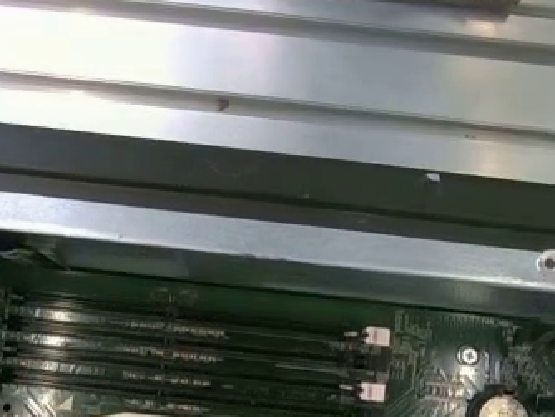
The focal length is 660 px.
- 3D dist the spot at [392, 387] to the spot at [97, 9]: 21.6 cm
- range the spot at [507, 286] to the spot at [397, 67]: 21.5 cm
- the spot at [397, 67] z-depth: 31.8 cm
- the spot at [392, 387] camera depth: 26.0 cm
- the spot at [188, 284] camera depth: 26.1 cm
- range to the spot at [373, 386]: 24.1 cm
